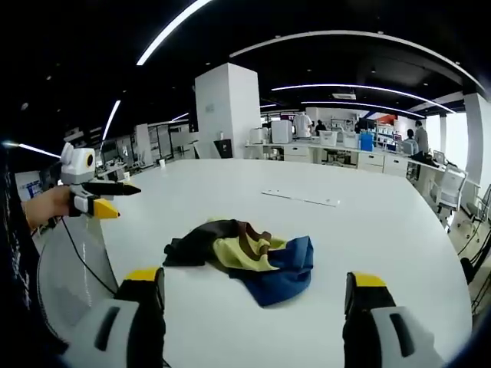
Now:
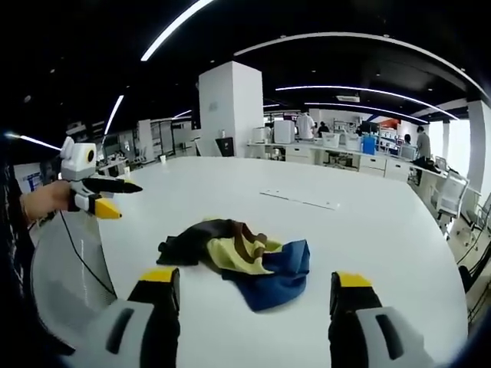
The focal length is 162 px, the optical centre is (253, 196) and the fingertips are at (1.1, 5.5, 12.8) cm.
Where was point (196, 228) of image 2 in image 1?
[201, 229]
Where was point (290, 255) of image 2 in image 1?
[294, 251]
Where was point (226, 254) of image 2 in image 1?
[232, 253]
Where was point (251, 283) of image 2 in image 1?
[257, 280]
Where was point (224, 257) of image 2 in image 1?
[230, 256]
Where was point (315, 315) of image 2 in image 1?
[321, 308]
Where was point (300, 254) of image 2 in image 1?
[304, 250]
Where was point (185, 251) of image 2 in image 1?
[191, 253]
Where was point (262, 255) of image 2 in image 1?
[267, 252]
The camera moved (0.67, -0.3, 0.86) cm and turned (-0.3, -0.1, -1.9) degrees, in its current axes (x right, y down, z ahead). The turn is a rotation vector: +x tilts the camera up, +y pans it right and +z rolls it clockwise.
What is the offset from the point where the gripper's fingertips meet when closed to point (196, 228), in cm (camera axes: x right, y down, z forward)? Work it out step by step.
Match in image 1: (201, 229)
Lens distortion: small
Corrected for the turn = (201, 229) rotated by (0.3, 0.1, 1.9) degrees = (200, 226)
Shift in x = 200 - 196 = 4 px, too small to triangulate
Depth ≈ 29.9 cm
Right of the camera ≈ -11.3 cm
Down from the camera ≈ 6.1 cm
From the fingertips = (right, down, depth) - fingertips = (-11.3, 6.1, 29.9) - (1.1, 5.5, 12.8) = (-12.4, 0.6, 17.1) cm
Would closing now pinch that exact spot? no
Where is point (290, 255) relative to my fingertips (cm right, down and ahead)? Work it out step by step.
Match in image 1: (294, 251)
Lens distortion: small
Corrected for the turn = (294, 251) rotated by (0.3, 0.1, 1.9) degrees = (292, 251)
Shift in y = 251 - 255 = -4 px, too small to triangulate
Depth ≈ 24.8 cm
Right of the camera ≈ 6.0 cm
Down from the camera ≈ 9.6 cm
From the fingertips = (right, down, depth) - fingertips = (6.0, 9.6, 24.8) - (1.1, 5.5, 12.8) = (4.9, 4.1, 12.0) cm
Would closing now pinch that exact spot? no
